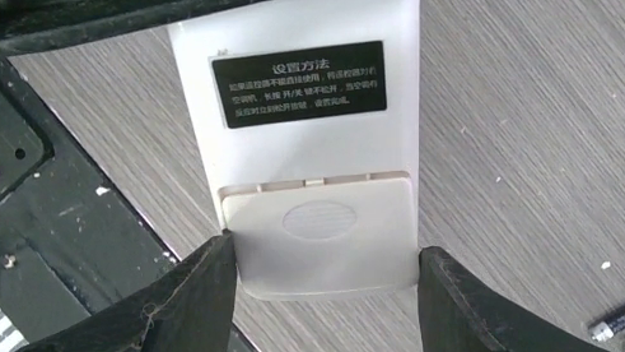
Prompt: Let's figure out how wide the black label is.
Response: 1.5 cm

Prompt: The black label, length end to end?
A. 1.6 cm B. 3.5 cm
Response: B

